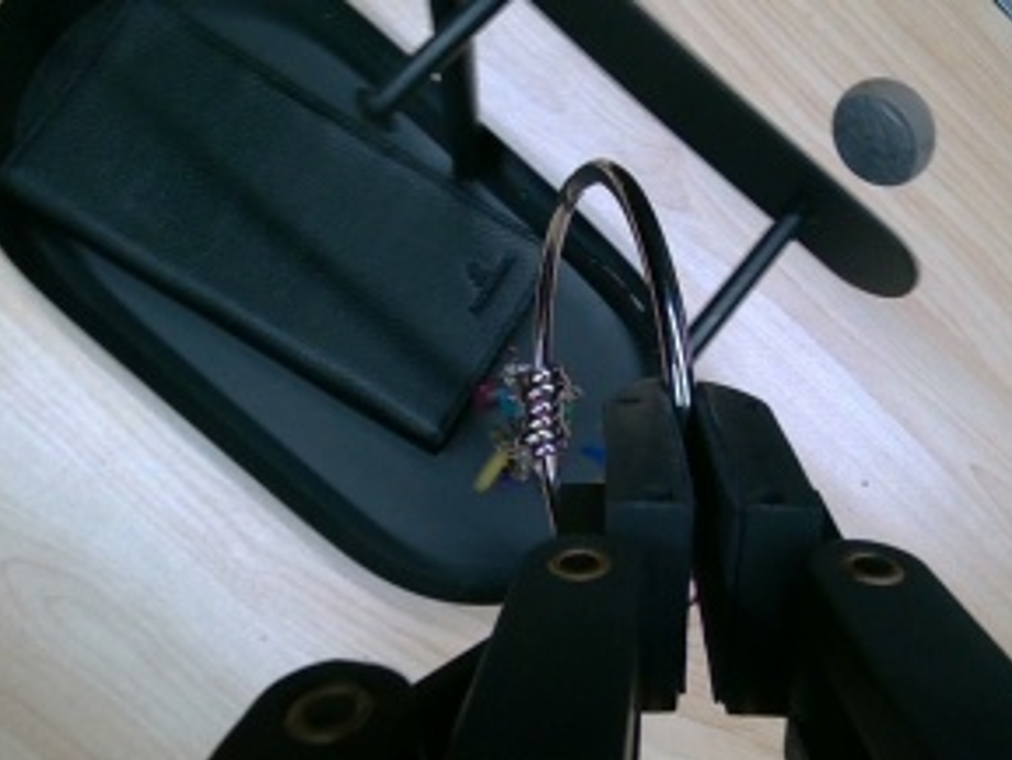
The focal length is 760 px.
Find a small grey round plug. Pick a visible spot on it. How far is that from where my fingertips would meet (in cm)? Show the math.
Where the fingertips would meet: pixel (678, 464), depth ~ 11.2 cm
Small grey round plug: pixel (884, 127), depth ~ 34.3 cm
Forward = object depth - fingertip depth = 34.3 - 11.2 = 23.1 cm
Right of the fingertips ~ 11.1 cm
Down from the fingertips ~ -13.9 cm
Distance = sqrt(forward**2 + right**2 + down**2) = sqrt(23.1**2 + 11.1**2 + (-13.9)**2) = 29.2 cm
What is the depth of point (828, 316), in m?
0.337
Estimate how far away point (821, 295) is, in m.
0.337
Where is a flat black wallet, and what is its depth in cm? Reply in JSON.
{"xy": [253, 211], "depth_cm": 30.4}
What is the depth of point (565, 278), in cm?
32.0
